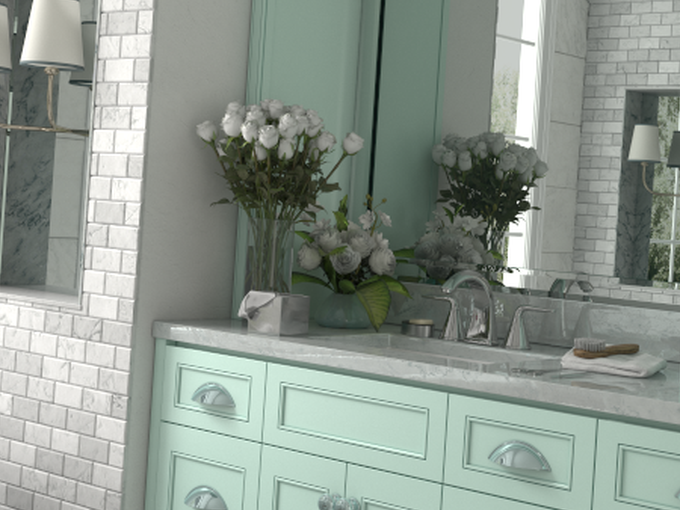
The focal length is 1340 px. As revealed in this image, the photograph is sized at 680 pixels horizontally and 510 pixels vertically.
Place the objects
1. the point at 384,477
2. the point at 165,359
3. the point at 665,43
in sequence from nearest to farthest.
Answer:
1. the point at 384,477
2. the point at 665,43
3. the point at 165,359

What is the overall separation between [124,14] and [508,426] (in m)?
1.67

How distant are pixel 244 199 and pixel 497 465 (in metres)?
1.11

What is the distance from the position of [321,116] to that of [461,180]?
1.63ft

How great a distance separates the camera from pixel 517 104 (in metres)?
3.85

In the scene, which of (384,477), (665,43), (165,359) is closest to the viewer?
(384,477)

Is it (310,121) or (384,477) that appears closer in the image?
(384,477)

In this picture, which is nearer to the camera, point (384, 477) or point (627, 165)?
point (384, 477)

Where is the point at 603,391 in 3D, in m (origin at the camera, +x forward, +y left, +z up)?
(2.81, -0.56, -0.29)

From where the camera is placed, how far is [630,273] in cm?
359

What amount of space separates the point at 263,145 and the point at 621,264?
3.36 ft

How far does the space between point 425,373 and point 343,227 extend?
34.5 inches

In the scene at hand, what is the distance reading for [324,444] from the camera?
11.0 ft

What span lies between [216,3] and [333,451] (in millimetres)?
1377

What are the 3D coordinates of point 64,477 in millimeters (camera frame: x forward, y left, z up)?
(3958, 788, -639)

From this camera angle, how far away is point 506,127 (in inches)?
153

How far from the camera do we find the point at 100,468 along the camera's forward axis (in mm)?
3838

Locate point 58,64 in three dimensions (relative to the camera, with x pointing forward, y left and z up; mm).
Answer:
(3892, 803, 548)

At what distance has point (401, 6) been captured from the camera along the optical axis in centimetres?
416

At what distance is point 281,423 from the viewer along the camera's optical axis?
347 cm

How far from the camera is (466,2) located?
399 cm

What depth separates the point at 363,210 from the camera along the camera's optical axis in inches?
167
